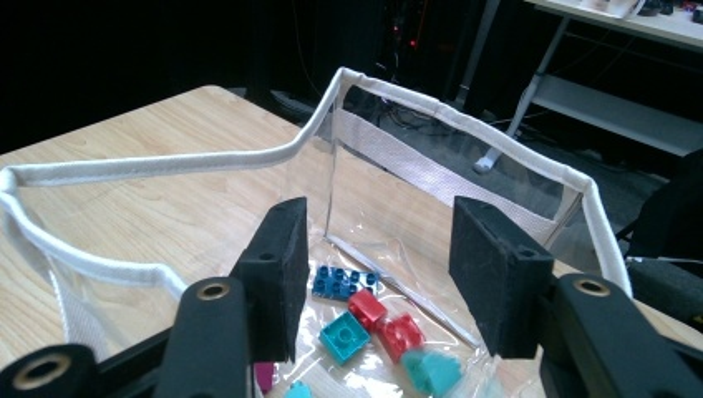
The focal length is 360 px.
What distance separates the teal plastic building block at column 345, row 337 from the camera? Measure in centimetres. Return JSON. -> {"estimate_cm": 31.5}
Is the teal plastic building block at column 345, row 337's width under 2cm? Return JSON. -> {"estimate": false}
